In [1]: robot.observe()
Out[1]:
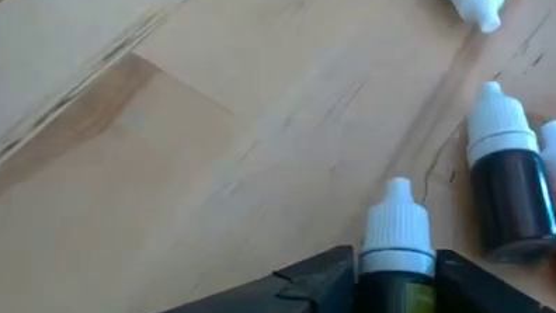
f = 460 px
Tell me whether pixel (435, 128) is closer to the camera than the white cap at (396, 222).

no

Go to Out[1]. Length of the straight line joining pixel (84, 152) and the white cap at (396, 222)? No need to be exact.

0.08m

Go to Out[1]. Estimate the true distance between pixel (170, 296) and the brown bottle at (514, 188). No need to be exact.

0.08m

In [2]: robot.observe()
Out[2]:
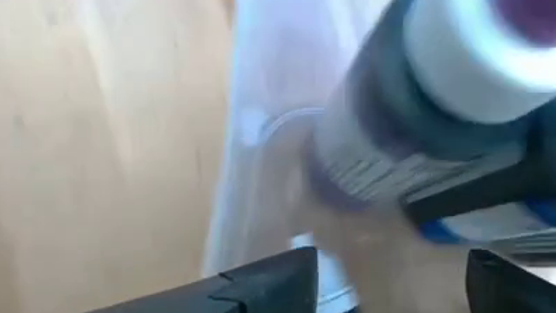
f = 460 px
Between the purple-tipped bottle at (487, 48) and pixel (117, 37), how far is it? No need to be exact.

0.13m

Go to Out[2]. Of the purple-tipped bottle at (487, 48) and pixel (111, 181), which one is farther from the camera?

pixel (111, 181)

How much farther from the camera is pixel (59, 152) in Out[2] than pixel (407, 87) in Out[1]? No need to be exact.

0.02m

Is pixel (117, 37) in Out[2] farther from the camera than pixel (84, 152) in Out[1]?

yes

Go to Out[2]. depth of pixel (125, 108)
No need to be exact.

0.15m

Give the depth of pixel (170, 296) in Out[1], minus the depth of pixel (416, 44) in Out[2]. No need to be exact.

0.03m

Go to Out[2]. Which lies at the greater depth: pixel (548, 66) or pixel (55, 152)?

pixel (55, 152)

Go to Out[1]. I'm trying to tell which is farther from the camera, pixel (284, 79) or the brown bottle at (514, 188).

pixel (284, 79)

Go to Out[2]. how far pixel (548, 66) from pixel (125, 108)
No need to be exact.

0.12m

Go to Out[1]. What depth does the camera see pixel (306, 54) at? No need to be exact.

0.13m

